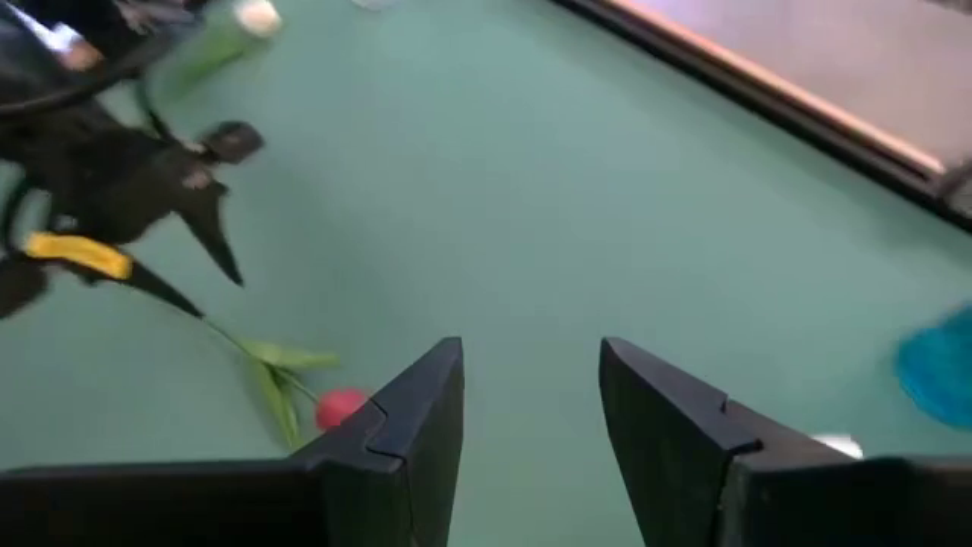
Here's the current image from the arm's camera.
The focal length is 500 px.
Prompt: how much further forward from fingertips to the yellow tag located at [76, 254]
Tell me briefly.
Response: Looks like 17.5 centimetres.

Prompt: Give me the in-plane correction for aiming the gripper at the blue vase located at [939, 365]. Tell me briefly.
Response: You'd go 24.0 centimetres to the right and 9.0 centimetres down.

Prompt: Work out how far the blue vase located at [939, 365] is from the camera's viewpoint. Tell me briefly.
Response: Roughly 27.8 centimetres from the viewpoint.

Prompt: do i go right to grab the yellow tag located at [76, 254]? Return a boolean.
Response: false

